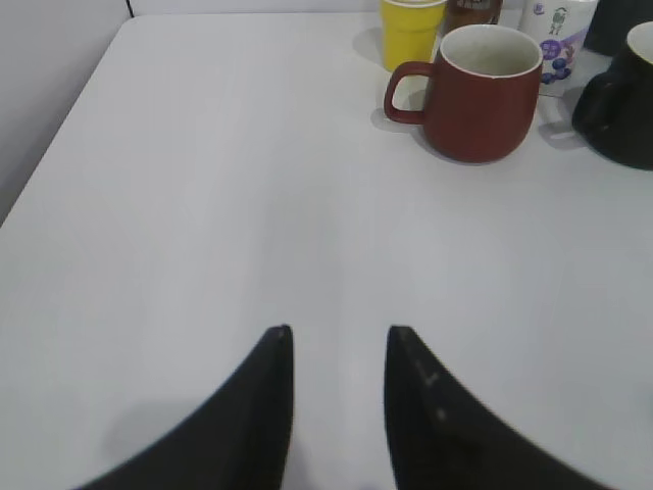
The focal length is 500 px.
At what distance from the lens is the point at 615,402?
286 millimetres

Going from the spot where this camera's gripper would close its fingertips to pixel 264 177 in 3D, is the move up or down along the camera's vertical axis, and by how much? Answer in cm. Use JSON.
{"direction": "up", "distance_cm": 7.8}

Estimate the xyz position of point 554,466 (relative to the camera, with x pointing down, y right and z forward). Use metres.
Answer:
(0.031, 0.030, 0.067)

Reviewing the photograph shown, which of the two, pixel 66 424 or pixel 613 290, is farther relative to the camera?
pixel 613 290

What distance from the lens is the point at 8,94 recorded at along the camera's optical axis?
1.500ft

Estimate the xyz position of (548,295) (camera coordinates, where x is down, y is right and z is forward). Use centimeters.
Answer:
(4.5, 14.6, 33.4)

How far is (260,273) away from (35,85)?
318 mm

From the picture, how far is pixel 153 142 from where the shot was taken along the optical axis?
45.3 cm

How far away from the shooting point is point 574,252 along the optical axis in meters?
0.357

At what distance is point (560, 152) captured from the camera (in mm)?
428

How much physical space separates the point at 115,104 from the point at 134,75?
5.2 cm

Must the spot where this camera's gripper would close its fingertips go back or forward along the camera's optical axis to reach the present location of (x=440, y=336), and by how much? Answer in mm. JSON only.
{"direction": "forward", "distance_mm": 196}

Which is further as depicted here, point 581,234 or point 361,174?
point 361,174

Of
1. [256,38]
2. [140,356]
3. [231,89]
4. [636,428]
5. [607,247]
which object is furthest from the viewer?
[256,38]

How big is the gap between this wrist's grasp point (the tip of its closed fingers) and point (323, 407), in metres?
0.182

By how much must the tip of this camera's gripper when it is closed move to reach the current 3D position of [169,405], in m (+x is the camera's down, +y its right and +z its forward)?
(0.067, -0.093, 0.173)

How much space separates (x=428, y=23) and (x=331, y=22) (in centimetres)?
15.9

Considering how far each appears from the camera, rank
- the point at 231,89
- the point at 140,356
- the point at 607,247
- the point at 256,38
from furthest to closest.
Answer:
the point at 256,38
the point at 231,89
the point at 607,247
the point at 140,356

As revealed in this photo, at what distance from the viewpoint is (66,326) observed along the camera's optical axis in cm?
32.9

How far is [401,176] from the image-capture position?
41.6cm

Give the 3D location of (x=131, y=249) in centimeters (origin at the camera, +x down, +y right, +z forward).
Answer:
(1.6, -14.4, 37.1)

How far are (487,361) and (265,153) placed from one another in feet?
0.819

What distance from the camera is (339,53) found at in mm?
548

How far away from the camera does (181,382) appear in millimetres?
302

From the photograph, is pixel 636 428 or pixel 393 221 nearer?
pixel 636 428

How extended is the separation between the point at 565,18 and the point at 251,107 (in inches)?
11.30

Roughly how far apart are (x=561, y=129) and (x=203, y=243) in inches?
12.79
